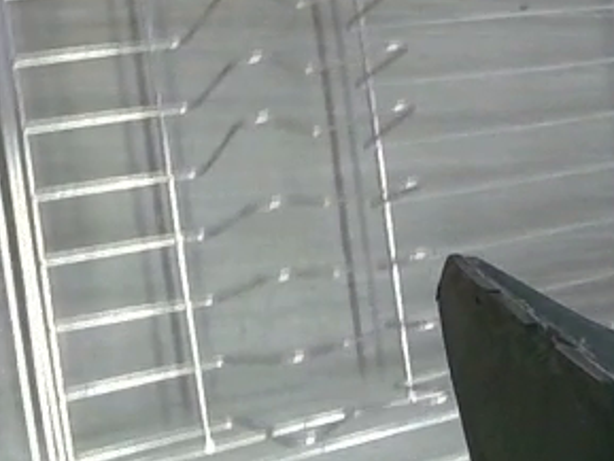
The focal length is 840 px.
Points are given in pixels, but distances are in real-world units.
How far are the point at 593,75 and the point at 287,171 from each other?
0.21m

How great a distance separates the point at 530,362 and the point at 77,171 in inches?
12.29

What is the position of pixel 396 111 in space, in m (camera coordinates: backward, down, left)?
(-0.455, -0.065, -0.048)

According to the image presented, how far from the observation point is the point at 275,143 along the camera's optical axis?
0.43 m

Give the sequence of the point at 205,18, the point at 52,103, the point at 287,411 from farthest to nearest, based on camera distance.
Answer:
the point at 287,411, the point at 205,18, the point at 52,103

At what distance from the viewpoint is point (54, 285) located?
387 millimetres

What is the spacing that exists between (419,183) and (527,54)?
104mm

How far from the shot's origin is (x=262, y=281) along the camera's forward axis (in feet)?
1.41

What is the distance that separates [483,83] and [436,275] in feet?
0.36

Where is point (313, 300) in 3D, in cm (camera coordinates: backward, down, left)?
(-44.0, 3.6, -0.3)

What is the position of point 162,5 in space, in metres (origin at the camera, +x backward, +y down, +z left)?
(-0.401, -0.111, 0.071)

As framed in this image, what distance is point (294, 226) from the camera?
0.43 metres

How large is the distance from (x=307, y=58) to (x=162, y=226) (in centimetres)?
11.6

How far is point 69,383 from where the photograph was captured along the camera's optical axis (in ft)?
1.29

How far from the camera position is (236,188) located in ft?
1.38

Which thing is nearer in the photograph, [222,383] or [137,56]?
[137,56]

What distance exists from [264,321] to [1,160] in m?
0.15

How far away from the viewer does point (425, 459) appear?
0.47m

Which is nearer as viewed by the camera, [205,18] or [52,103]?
[52,103]

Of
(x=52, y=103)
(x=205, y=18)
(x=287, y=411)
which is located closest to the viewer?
(x=52, y=103)

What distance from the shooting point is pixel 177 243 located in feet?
1.34

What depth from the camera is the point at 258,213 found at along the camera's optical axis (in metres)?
0.43

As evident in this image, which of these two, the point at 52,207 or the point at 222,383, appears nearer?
the point at 52,207
